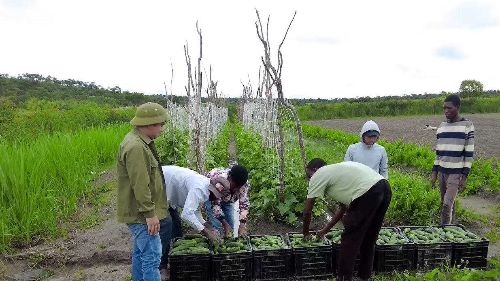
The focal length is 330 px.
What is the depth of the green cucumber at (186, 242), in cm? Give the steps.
Endpoints: (173, 244), (196, 241)
Actual span ≈ 24.3 cm
Apparent span = √((196 - 173)² + (244 - 241)²) = 23 px
Depth = focal length · actual span / apparent span = 330 · 24.3 / 23 = 348.7 cm
